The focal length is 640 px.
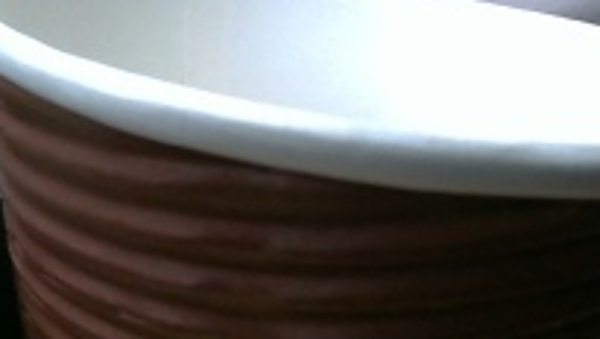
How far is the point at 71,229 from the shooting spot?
50 mm

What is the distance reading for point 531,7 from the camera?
1.999 metres

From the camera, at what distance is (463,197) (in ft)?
0.143

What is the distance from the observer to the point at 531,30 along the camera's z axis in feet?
0.350

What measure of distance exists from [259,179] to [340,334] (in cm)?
1.4

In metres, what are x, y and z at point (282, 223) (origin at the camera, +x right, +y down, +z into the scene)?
(-0.001, 0.004, 0.044)

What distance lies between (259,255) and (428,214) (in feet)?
0.039

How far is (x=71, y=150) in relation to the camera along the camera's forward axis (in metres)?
0.047

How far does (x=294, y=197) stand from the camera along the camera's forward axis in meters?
0.043

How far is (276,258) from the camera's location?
4.5cm

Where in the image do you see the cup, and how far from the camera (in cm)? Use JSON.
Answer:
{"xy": [352, 267], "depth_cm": 4.5}

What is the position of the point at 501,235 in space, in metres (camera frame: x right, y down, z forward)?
(0.014, 0.005, 0.045)

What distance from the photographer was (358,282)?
4.5 centimetres

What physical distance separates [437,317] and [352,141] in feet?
0.052
